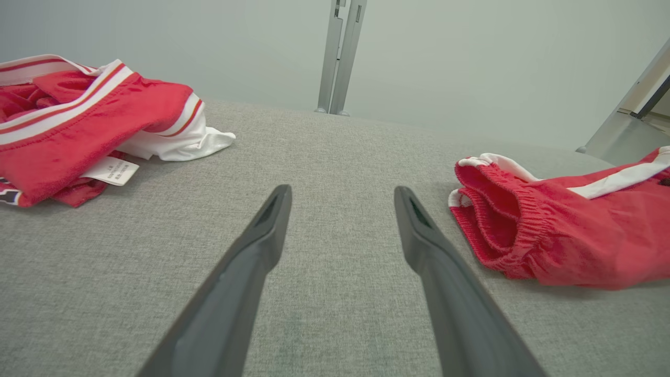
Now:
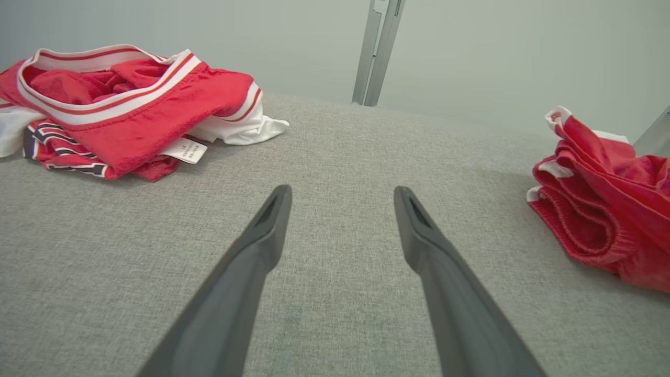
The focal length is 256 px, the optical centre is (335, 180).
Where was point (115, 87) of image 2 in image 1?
[38, 102]
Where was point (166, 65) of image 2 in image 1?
[94, 76]
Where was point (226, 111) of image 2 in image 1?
[158, 126]
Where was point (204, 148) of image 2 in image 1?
[135, 168]
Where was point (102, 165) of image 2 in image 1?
[16, 192]
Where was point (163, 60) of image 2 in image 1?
[91, 71]
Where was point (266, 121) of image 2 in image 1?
[209, 134]
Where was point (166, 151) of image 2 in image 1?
[89, 172]
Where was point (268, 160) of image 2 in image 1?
[210, 177]
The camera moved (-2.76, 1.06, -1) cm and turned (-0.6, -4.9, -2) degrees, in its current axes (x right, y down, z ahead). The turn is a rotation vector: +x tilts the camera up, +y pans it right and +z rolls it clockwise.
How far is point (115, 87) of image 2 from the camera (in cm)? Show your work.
Match in image 1: (38, 102)
Lens distortion: too large to triangulate
Depth ≈ 24.1 cm
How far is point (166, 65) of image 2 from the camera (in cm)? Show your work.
Match in image 1: (94, 76)
Lens distortion: too large to triangulate
Depth ≈ 24.6 cm
